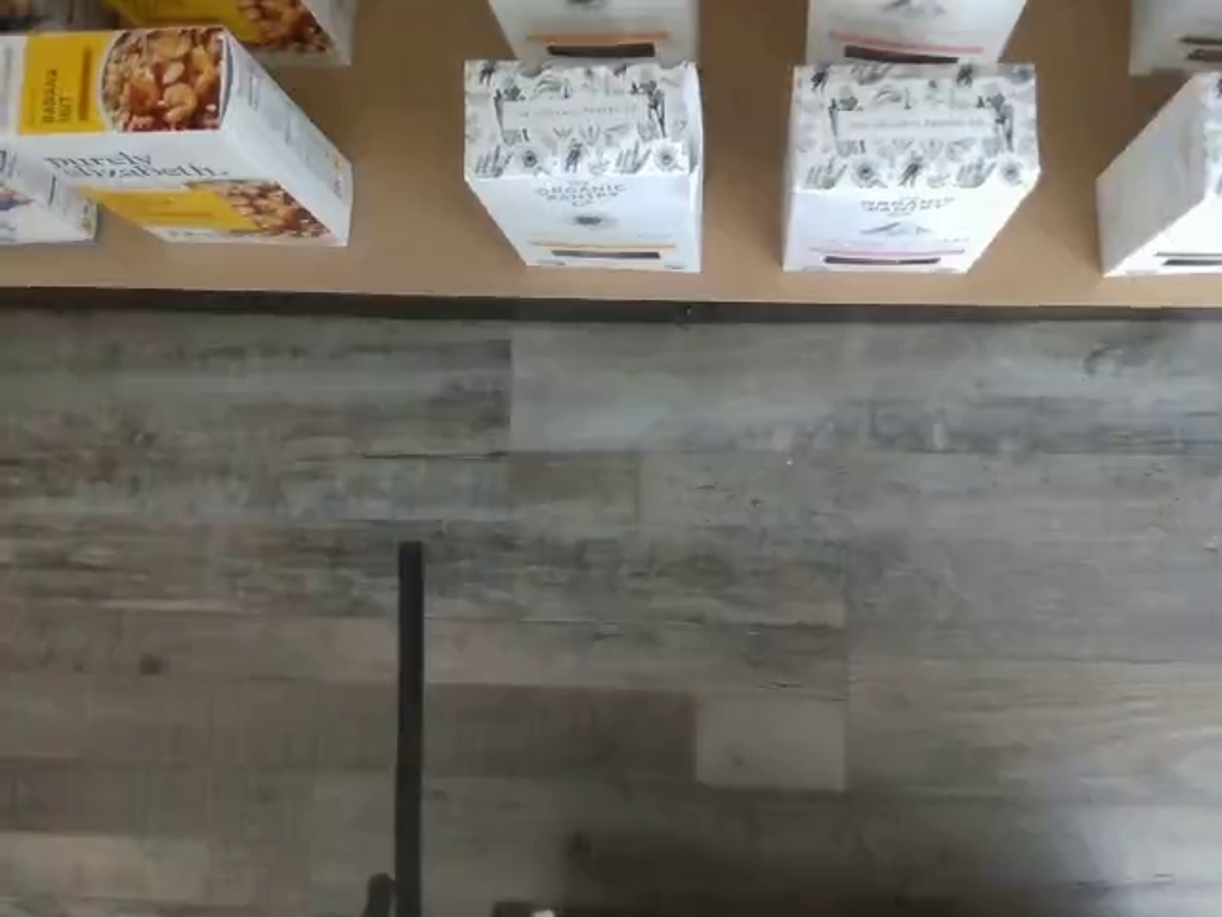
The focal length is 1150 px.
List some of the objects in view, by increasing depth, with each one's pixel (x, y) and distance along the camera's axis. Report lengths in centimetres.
white patterned box: [892, 167], 58.5 cm
white patterned box: [594, 165], 59.9 cm
white patterned box: [178, 132], 60.3 cm
white patterned box: [1159, 203], 63.8 cm
white patterned box: [35, 207], 75.2 cm

